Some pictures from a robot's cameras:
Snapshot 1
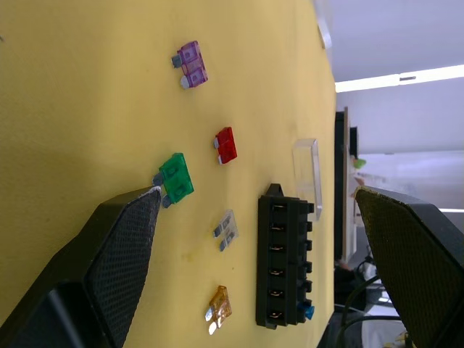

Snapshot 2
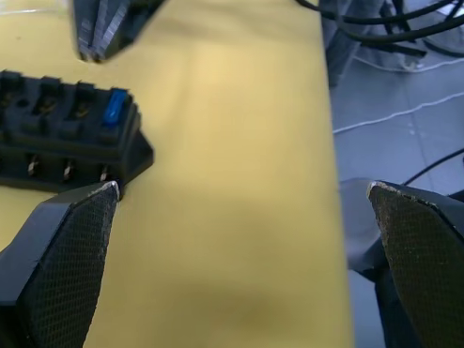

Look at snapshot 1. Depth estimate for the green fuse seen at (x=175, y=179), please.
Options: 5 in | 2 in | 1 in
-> 5 in
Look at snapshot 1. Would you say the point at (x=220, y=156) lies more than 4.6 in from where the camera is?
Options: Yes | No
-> Yes
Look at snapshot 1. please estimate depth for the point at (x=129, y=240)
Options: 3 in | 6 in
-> 3 in
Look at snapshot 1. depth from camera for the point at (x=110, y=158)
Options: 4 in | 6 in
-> 4 in
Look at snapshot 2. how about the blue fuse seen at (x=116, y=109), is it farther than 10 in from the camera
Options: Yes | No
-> No
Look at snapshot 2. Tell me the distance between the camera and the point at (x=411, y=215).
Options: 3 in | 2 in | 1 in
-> 3 in
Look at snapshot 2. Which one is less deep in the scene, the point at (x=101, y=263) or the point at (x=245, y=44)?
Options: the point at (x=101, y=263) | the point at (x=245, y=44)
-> the point at (x=101, y=263)
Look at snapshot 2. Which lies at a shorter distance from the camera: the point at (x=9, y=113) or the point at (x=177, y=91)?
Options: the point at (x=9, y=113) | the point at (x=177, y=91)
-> the point at (x=9, y=113)
